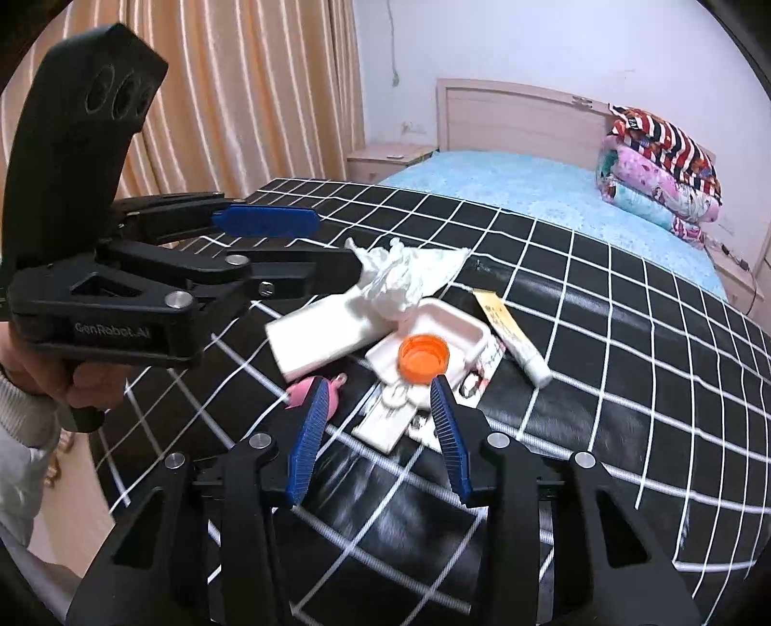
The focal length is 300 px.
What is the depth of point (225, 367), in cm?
19.6
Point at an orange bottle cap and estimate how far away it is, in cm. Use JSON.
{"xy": [424, 355], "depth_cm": 15.9}
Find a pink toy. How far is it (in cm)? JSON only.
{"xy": [338, 381], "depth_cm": 16.2}
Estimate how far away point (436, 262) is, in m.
0.191
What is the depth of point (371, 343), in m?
0.193
